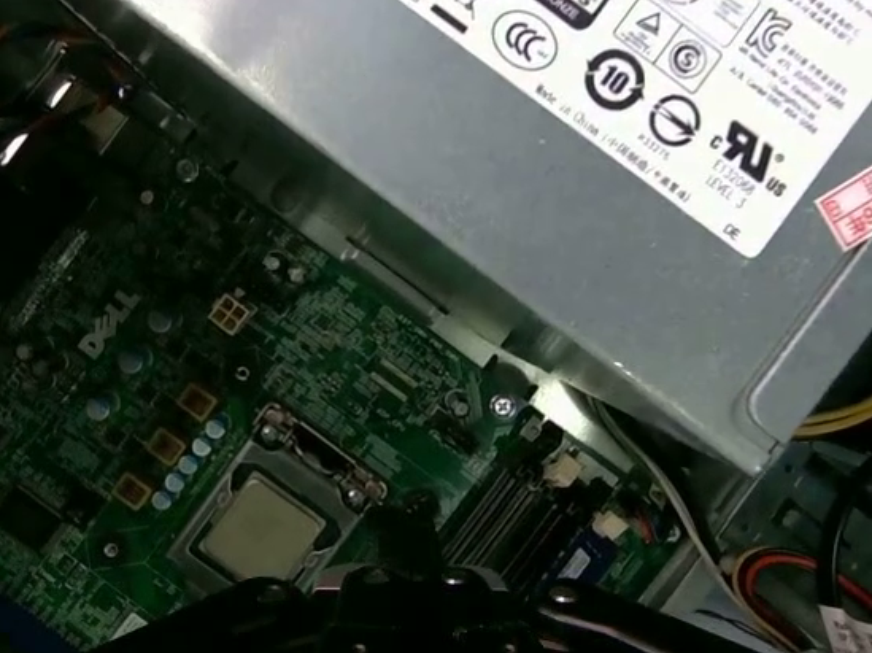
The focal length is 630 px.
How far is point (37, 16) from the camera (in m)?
0.14
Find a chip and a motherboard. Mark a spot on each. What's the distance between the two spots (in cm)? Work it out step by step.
Chip: at (21, 515), depth ≈ 21.1 cm
Motherboard: at (186, 418), depth ≈ 21.1 cm
Gap in the image plane ≈ 6.6 cm
Depth gap = 21.1 − 21.1 = 0.0 cm
Straight-line distance = √(gap in the image plane² + depth gap²) = √(6.6² + 0.0²) = 6.6 cm
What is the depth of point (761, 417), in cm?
7.2
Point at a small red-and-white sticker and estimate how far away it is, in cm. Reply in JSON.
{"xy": [847, 205], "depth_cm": 7.1}
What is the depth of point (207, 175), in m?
0.21
